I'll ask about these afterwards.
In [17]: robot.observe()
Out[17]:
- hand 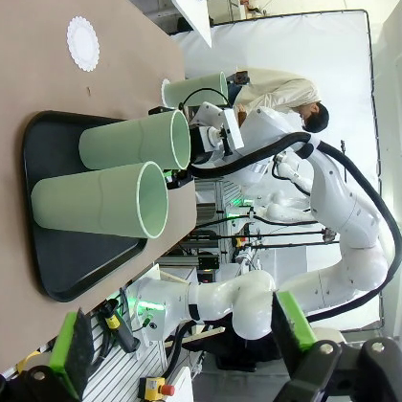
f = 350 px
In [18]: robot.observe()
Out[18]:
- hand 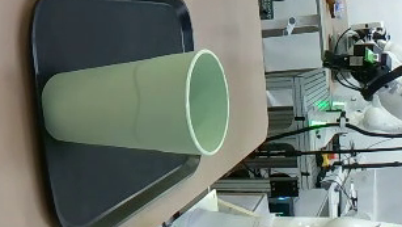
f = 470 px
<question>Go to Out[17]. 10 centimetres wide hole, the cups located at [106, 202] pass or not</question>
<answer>Yes.</answer>
